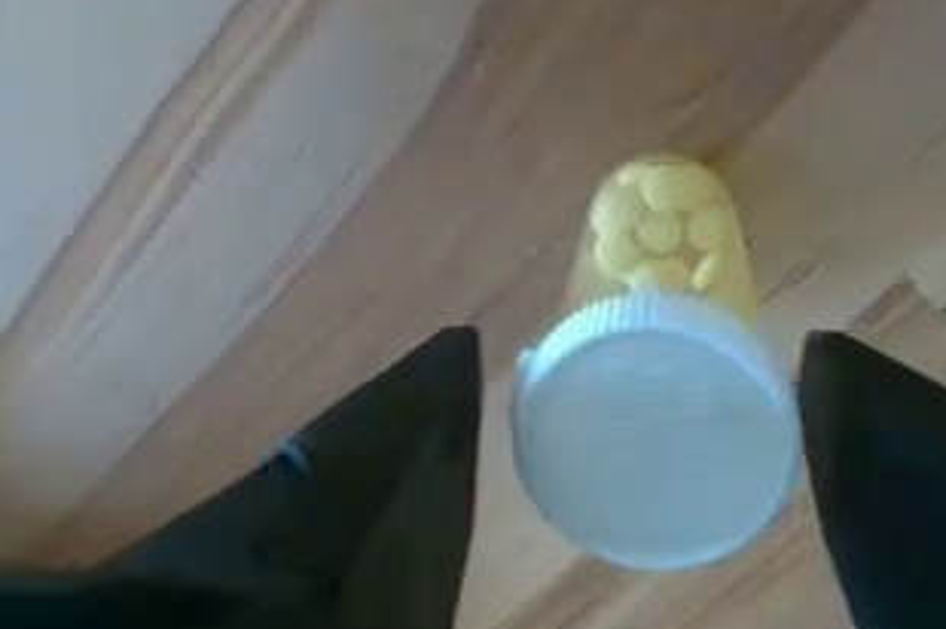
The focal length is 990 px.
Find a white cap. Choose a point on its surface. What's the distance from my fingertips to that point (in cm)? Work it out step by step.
Where the fingertips would meet: pixel (659, 380), depth: about 11.0 cm
White cap: pixel (654, 398), depth: about 8.8 cm
Forward = object depth - fingertip depth = 8.8 - 11.0 = -2.2 cm
Right of the fingertips: about -0.2 cm
Down from the fingertips: about -0.2 cm
Straight-line distance = sqrt(forward^2 + right^2 + down^2) = sqrt((-2.2)^2 + (-0.2)^2 + (-0.2)^2) = 2.2 cm
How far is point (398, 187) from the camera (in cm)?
15.9
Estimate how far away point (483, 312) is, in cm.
16.5
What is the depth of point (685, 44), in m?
0.146
